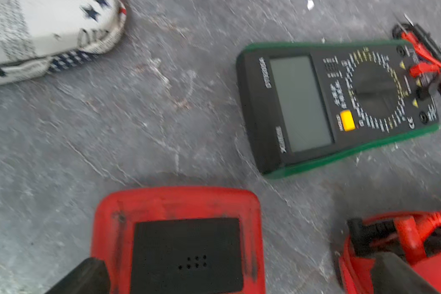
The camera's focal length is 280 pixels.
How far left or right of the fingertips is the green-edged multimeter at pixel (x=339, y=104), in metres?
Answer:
Roughly 0.07 m right for the green-edged multimeter at pixel (x=339, y=104).
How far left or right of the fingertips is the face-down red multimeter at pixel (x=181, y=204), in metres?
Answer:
Roughly 0.03 m left for the face-down red multimeter at pixel (x=181, y=204).
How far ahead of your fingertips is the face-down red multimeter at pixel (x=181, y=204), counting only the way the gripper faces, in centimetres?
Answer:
About 5 cm, forward only.
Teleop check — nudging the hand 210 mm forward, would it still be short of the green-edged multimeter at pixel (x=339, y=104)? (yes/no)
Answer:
No.
